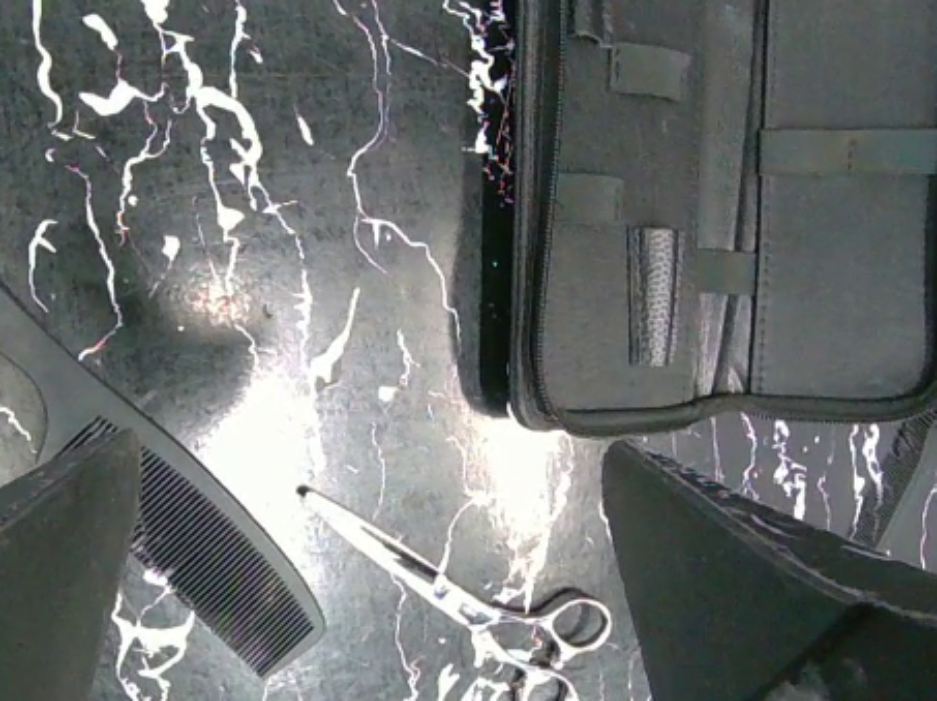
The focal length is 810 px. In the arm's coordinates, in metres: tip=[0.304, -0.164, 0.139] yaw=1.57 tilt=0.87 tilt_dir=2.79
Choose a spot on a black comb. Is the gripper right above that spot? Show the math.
Black comb: pixel (199, 540)
Spot straight below the gripper: (225, 384)
Offset right in the picture ≈ -0.009 m
Offset up in the picture ≈ -0.052 m
Picture right, in the arm's axes = (cos(yaw), sin(yaw)) = (cos(1.57), sin(1.57)) = (0.001, 1.000)
Picture up, in the arm's axes = (-sin(yaw), cos(yaw)) = (-1.000, 0.001)
Move = offset right × picture right + offset up × picture up = -0.009 × (0.001, 1.000) + (-0.052) × (-1.000, 0.001) = (0.052, -0.009) m
New position = tip + move = (0.304, -0.164) + (0.052, -0.009) = (0.356, -0.173) m
Distance to move = √(0.052² + (-0.009)²) = 0.053 m
Lined up (within 0.02 m)? 0.053 ≥ 0.02, so no
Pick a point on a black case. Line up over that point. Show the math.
Black case: pixel (751, 56)
Spot straight below the gripper: (225, 384)
Offset right in the picture ≈ 0.212 m
Offset up in the picture ≈ 0.130 m
Picture right, in the arm's axes = (cos(yaw), sin(yaw)) = (cos(1.57), sin(1.57)) = (0.001, 1.000)
Picture up, in the arm's axes = (-sin(yaw), cos(yaw)) = (-1.000, 0.001)
Move = offset right × picture right + offset up × picture up = 0.212 × (0.001, 1.000) + 0.130 × (-1.000, 0.001) = (-0.130, 0.212) m
New position = tip + move = (0.304, -0.164) + (-0.130, 0.212) = (0.174, 0.048) m
Distance to move = √((-0.130)² + 0.212²) = 0.249 m
Lined up before the move (within 0.02 m)? 0.249 ≥ 0.02, so no
